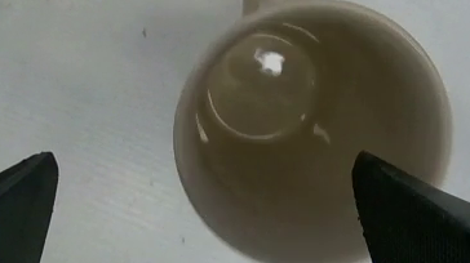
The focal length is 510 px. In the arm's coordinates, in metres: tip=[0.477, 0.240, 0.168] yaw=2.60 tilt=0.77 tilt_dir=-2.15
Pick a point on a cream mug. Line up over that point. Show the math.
Cream mug: pixel (314, 81)
Spot straight below the gripper: (198, 127)
Gap right in the image ≈ 0.069 m
Gap up in the image ≈ 0.002 m
Image right, in the arm's axes = (cos(yaw), sin(yaw)) = (cos(2.60), sin(2.60)) = (-0.857, 0.516)
Image up, in the arm's axes = (-sin(yaw), cos(yaw)) = (-0.516, -0.857)
Move = gap right * image right + gap up * image up = 0.069 * (-0.857, 0.516) + 0.002 * (-0.516, -0.857) = (-0.060, 0.034) m
Goal = tip + move = (0.477, 0.240) + (-0.060, 0.034) = (0.417, 0.274) m
Length of the move = sqrt((-0.060)^2 + 0.034^2) = 0.069 m
Lined up to begin with (within 0.02 m)? 0.069 >= 0.02, so no
